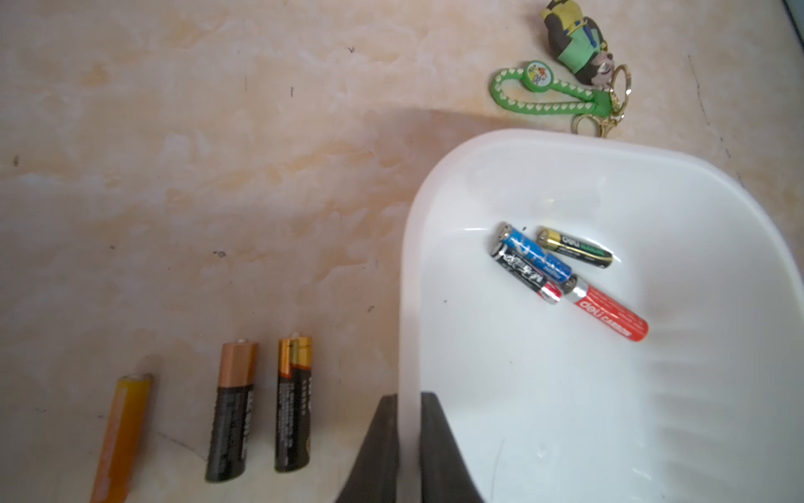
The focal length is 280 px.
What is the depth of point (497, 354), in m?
0.148
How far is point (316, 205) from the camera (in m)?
0.153
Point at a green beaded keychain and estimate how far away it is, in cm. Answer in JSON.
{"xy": [599, 107], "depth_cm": 19.9}
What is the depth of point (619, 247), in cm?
17.1
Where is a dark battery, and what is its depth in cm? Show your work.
Location: (294, 381)
Endpoints: (277, 402), (309, 403)
Size in pixels = sqrt((309 - 277)^2 + (403 - 402)^2) = 32 px
Real size: about 1.3 cm
Distance = focal length * real size / size in pixels = 280 * 1.3 / 32 = 11.4 cm
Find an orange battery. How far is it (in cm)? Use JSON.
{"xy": [124, 426], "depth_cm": 11.1}
